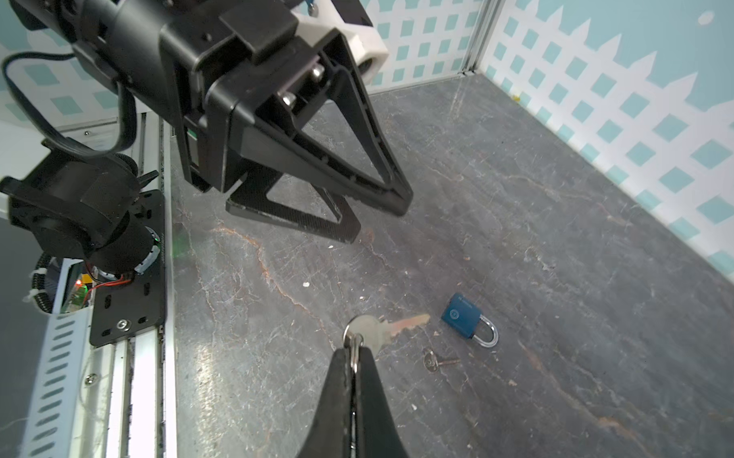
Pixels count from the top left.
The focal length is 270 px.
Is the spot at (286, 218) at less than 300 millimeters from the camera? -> yep
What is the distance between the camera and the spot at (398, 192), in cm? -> 12.8 centimeters
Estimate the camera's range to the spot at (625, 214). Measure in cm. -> 46.1 centimeters
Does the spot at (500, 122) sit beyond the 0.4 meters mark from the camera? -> yep
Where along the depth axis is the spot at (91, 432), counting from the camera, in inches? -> 9.8 inches
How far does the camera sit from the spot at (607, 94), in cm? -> 50.2 centimeters
